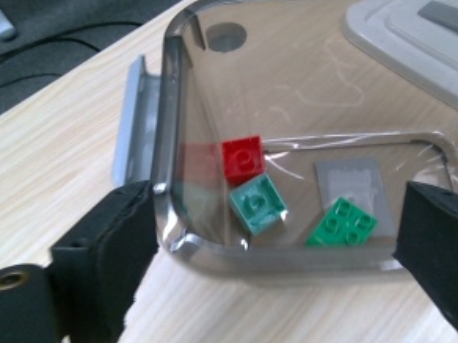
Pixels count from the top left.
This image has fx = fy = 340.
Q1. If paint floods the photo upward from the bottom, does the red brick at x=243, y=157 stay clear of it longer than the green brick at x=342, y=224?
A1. yes

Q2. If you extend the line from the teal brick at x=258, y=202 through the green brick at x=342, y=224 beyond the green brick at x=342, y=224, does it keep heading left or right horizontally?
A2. right

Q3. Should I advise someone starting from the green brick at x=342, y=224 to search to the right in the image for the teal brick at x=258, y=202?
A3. no

